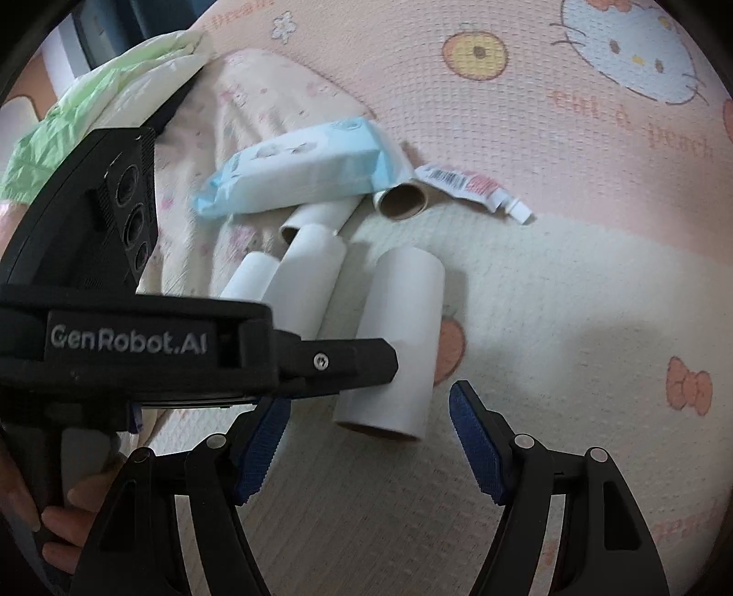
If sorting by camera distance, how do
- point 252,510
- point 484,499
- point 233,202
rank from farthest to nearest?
point 233,202 → point 252,510 → point 484,499

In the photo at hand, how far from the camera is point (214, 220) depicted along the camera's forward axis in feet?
0.689

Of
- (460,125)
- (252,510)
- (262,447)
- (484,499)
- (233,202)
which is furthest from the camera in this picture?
(460,125)

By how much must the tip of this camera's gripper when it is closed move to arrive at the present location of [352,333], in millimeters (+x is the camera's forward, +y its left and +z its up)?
(52, 10, 19)

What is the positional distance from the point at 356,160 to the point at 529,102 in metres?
0.180

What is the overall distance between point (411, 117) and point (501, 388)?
274 mm

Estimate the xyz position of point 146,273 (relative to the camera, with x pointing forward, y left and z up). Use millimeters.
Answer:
(180, 182, 28)

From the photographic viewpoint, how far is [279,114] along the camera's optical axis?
0.806ft

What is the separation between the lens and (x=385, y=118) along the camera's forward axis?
27.1cm

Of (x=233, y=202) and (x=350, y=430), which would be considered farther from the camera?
(x=233, y=202)

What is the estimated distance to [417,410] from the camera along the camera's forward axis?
0.371 ft

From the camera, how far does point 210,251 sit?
0.207 meters

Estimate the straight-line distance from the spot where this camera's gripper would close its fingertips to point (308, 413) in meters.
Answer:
0.051

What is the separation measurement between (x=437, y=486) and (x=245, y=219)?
0.237m

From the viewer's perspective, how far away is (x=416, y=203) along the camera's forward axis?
0.757 ft

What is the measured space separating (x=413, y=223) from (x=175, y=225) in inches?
8.25

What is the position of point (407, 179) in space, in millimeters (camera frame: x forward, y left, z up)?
(195, -31, 96)

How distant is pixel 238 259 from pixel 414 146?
0.213 meters

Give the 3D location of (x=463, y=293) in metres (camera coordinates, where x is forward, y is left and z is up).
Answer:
(0.174, -0.063, 0.009)

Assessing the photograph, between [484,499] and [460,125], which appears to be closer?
[484,499]

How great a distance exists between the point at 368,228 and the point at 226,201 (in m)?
0.125

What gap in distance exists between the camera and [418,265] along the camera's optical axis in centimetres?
15.3

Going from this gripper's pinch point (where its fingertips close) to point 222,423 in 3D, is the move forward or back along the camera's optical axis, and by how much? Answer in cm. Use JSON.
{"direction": "forward", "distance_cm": 3.6}

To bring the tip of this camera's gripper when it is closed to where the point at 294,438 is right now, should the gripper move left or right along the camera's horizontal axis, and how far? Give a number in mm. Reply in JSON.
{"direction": "left", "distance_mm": 43}

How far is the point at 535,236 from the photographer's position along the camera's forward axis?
18.2 centimetres

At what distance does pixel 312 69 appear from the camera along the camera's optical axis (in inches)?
10.44

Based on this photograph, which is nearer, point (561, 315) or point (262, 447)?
point (262, 447)
